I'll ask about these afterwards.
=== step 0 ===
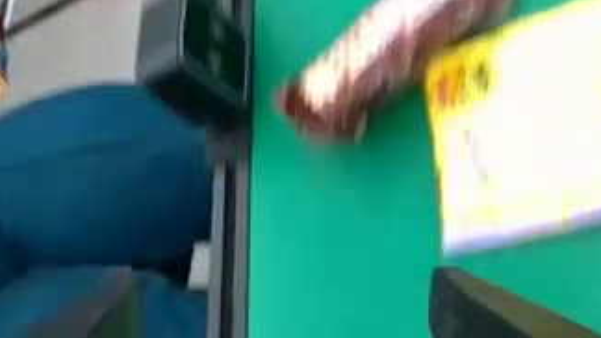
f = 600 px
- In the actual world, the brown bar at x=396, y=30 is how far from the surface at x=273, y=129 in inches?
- 2.8 inches
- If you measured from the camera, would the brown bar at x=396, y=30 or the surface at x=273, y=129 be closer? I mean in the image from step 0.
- the brown bar at x=396, y=30
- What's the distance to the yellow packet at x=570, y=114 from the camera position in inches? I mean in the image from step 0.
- 7.9 inches
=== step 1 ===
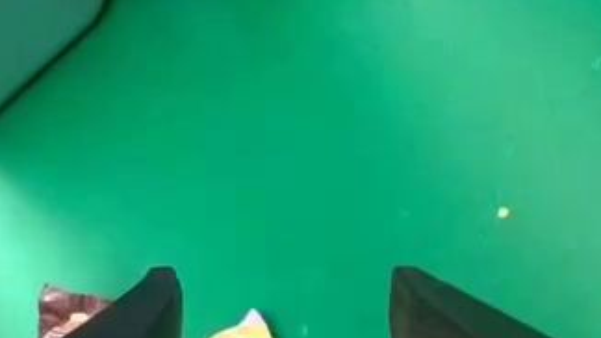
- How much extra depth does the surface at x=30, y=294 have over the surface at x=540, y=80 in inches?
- 2.8 inches
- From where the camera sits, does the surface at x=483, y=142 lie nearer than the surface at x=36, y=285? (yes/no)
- yes
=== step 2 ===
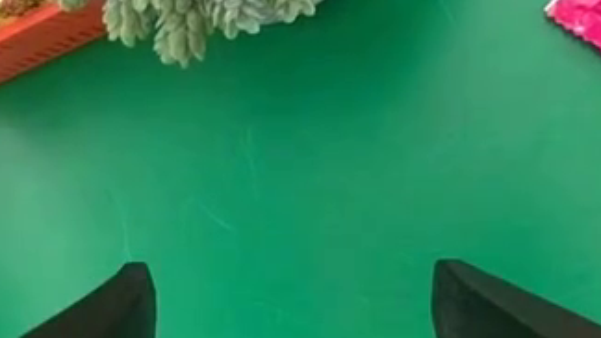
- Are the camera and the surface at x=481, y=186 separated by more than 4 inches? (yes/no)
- yes
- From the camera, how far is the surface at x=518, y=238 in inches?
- 9.3 inches
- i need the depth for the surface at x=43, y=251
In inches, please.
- 11.8 inches
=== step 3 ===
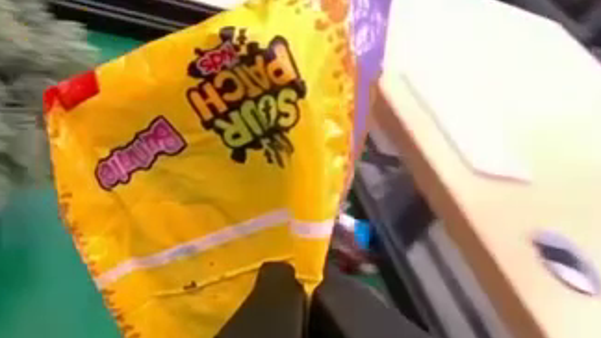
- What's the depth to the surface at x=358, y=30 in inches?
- 4.3 inches
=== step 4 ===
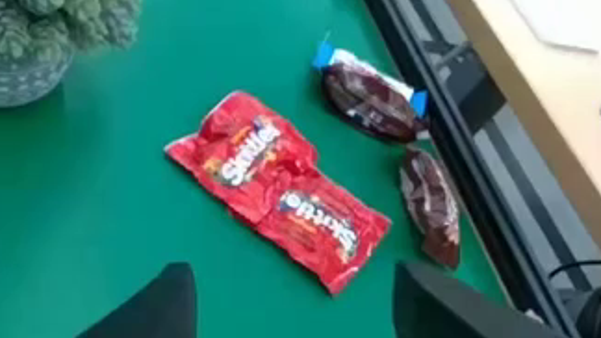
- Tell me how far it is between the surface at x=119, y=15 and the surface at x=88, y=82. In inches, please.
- 2.8 inches
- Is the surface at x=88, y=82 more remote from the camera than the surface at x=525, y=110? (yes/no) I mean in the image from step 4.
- no
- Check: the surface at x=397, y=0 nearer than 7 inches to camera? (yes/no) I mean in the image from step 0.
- no
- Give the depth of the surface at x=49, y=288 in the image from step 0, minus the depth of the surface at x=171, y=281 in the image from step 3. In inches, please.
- 15.8 inches
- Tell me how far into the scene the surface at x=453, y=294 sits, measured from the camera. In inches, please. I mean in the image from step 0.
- 4.0 inches
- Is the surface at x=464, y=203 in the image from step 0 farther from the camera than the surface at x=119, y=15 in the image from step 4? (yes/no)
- no
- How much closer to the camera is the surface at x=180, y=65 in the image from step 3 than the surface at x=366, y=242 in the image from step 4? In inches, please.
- 10.9 inches
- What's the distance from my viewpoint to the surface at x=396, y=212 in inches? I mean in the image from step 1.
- 7.4 inches
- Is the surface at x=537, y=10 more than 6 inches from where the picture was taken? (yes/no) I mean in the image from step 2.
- yes
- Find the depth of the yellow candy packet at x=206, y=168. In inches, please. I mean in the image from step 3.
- 4.1 inches
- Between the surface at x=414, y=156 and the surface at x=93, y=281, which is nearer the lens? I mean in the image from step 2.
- the surface at x=414, y=156
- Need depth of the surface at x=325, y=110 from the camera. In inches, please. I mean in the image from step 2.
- 10.4 inches
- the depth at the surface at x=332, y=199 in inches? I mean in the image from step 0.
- 9.3 inches
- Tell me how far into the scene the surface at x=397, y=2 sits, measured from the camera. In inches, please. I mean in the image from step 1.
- 8.7 inches
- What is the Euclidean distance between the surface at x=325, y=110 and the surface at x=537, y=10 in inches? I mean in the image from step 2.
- 3.5 inches
